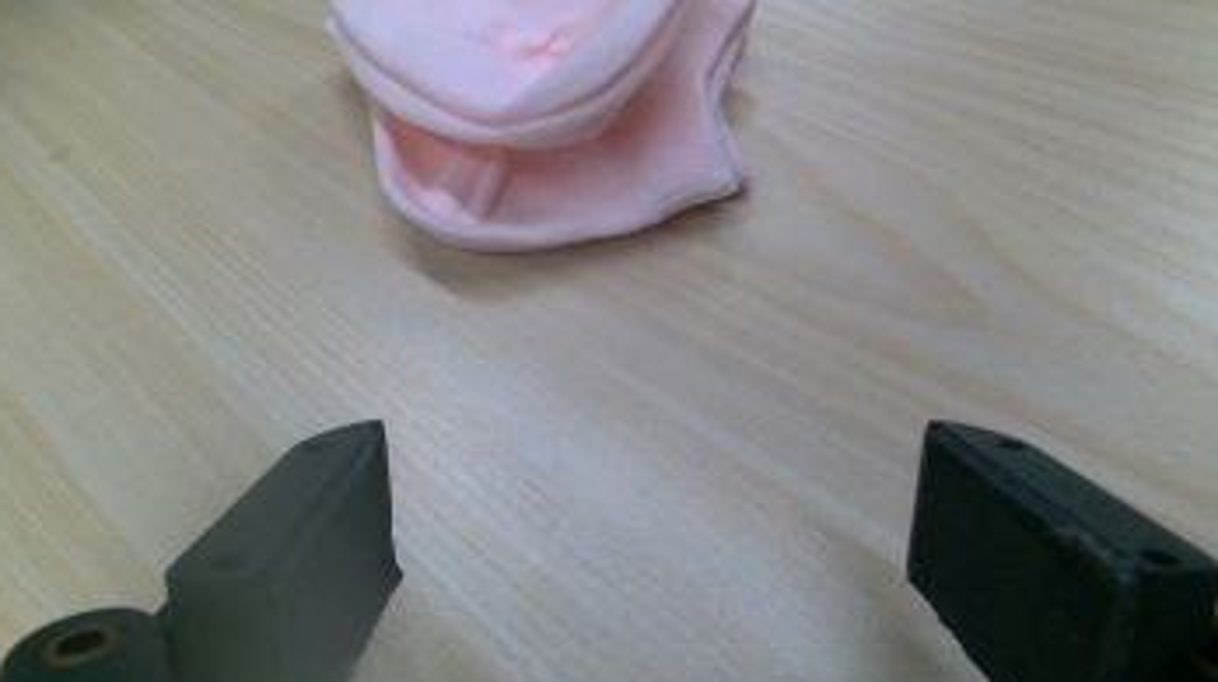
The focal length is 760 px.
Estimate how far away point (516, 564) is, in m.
0.125
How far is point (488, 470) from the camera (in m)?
0.134
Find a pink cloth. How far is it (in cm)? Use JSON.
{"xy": [554, 138], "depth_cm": 14.4}
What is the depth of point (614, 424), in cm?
13.6
